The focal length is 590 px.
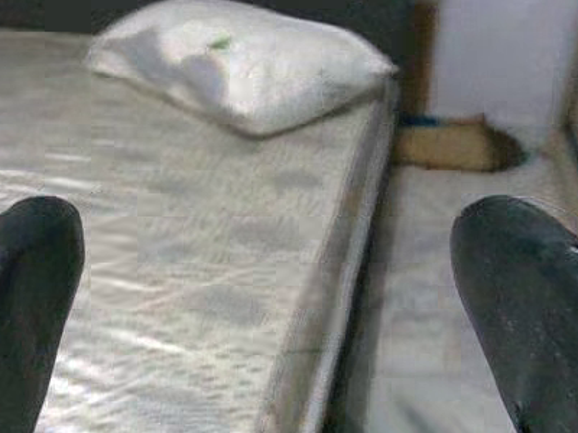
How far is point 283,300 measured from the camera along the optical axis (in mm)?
628

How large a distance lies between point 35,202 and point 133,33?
3.832ft

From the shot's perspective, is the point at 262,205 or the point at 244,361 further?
the point at 262,205

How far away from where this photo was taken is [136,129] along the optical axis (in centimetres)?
93.7

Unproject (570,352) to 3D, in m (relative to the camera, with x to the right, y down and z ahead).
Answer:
(0.033, 0.016, 0.074)

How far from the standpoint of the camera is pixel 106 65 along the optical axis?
1.19 meters

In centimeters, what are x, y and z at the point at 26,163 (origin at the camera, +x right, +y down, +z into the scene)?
(-38.2, -7.6, 82.3)

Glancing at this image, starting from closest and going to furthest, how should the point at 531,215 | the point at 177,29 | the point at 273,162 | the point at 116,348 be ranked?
the point at 531,215
the point at 116,348
the point at 273,162
the point at 177,29

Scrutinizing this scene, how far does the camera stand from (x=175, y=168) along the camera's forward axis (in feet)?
2.75

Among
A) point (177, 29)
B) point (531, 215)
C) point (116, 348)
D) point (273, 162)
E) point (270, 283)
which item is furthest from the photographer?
point (177, 29)

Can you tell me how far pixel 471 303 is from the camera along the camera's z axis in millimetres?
102

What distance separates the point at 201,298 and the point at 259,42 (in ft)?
1.90

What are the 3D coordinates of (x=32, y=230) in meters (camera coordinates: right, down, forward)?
(-0.036, 0.002, 0.079)

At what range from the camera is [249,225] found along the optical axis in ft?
2.41

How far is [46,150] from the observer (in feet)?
2.83

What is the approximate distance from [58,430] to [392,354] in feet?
2.41

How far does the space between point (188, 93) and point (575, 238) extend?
99.1 centimetres

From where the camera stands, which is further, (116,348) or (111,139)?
(111,139)

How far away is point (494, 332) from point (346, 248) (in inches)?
28.39

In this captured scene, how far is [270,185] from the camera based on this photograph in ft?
2.68

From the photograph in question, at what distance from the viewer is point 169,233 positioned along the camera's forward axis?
70.3 centimetres

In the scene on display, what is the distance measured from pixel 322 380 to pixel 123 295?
0.738 ft
